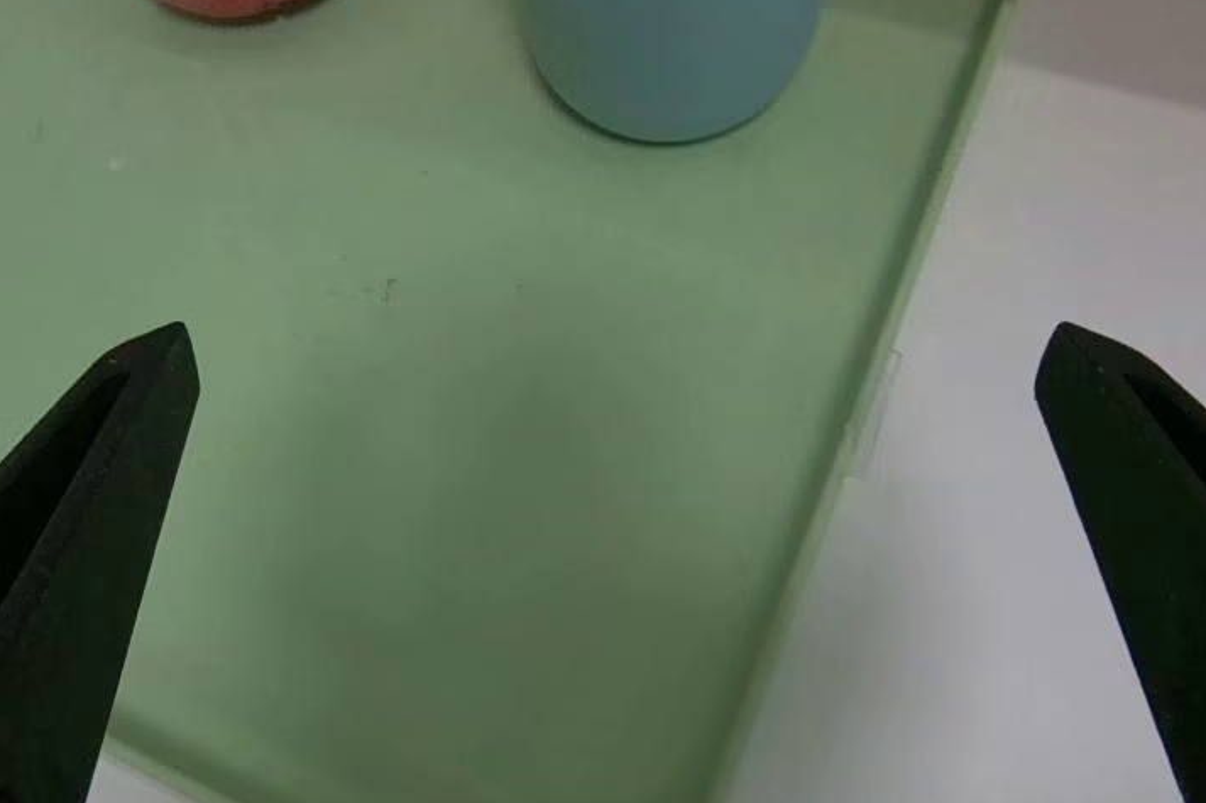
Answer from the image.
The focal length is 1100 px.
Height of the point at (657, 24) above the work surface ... 5 centimetres.
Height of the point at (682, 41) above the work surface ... 4 centimetres.
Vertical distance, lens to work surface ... 22 centimetres.
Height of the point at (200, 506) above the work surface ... 0 centimetres.
